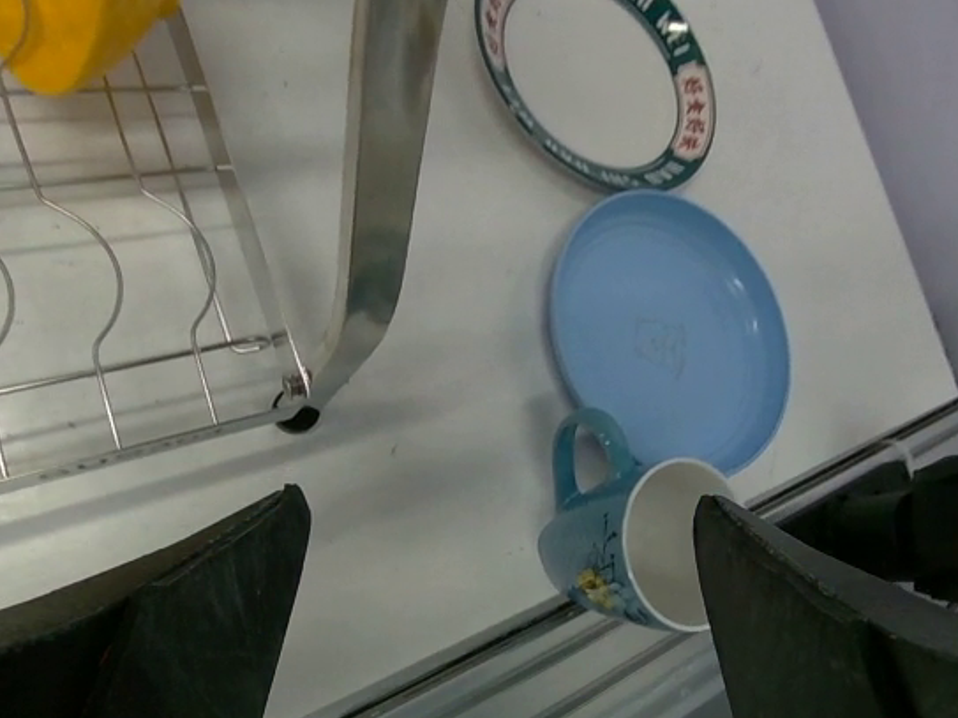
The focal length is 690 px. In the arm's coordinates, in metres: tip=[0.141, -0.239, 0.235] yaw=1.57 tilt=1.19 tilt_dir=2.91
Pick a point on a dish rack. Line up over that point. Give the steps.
Dish rack: pixel (127, 332)
Where the gripper would land: (285, 554)
Offset right in the picture: about -0.082 m
Offset up in the picture: about 0.101 m
Picture right, in the arm's axes = (cos(yaw), sin(yaw)) = (cos(1.57), sin(1.57)) = (0.001, 1.000)
Picture up, in the arm's axes = (-sin(yaw), cos(yaw)) = (-1.000, 0.001)
Move = offset right * picture right + offset up * picture up = -0.082 * (0.001, 1.000) + 0.101 * (-1.000, 0.001) = (-0.101, -0.082) m
Goal = tip + move = (0.141, -0.239) + (-0.101, -0.082) = (0.040, -0.321) m
Distance to move = sqrt((-0.101)^2 + (-0.082)^2) = 0.130 m
Lined up before the move (within 0.02 m)? 0.130 >= 0.02, so no
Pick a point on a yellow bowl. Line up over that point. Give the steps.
Yellow bowl: pixel (80, 36)
Where the gripper would land: (285, 554)
Offset right in the picture: about -0.109 m
Offset up in the picture: about 0.179 m
Picture right, in the arm's axes = (cos(yaw), sin(yaw)) = (cos(1.57), sin(1.57)) = (0.001, 1.000)
Picture up, in the arm's axes = (-sin(yaw), cos(yaw)) = (-1.000, 0.001)
Move = offset right * picture right + offset up * picture up = -0.109 * (0.001, 1.000) + 0.179 * (-1.000, 0.001) = (-0.179, -0.109) m
Goal = tip + move = (0.141, -0.239) + (-0.179, -0.109) = (-0.038, -0.348) m
Distance to move = sqrt((-0.179)^2 + (-0.109)^2) = 0.210 m
Lined up before the move (within 0.02 m)? 0.210 >= 0.02, so no
